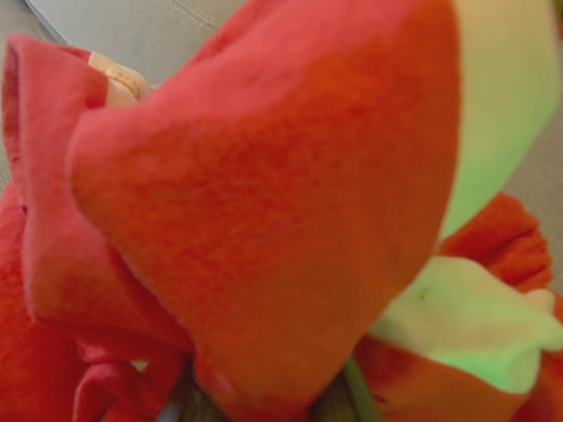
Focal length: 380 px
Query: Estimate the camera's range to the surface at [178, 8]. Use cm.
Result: 53.2 cm
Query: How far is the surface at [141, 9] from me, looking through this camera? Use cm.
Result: 60.5 cm
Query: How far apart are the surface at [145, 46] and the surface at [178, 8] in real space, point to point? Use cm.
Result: 12.4 cm
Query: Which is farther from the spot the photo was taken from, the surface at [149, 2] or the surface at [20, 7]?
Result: the surface at [20, 7]
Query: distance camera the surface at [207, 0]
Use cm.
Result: 52.9 cm
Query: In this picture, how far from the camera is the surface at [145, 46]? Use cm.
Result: 62.6 cm
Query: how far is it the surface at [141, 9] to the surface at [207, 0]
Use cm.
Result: 14.9 cm
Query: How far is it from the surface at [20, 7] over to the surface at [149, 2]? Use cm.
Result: 104.6 cm
